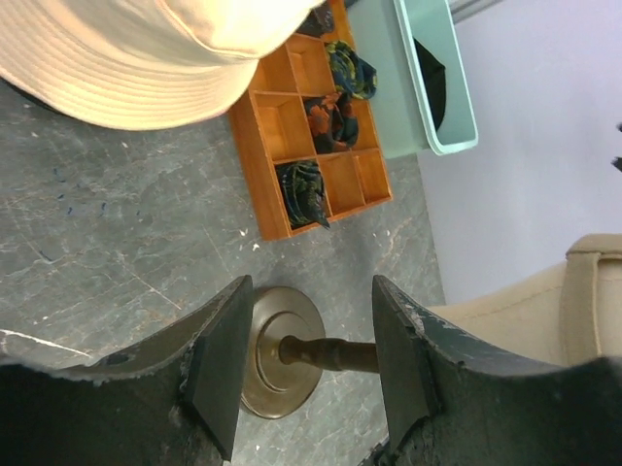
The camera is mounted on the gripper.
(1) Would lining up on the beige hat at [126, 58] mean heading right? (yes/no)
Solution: No
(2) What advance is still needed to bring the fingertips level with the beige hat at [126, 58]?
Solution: 6.5 inches
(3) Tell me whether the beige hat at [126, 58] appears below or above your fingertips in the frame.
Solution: Above
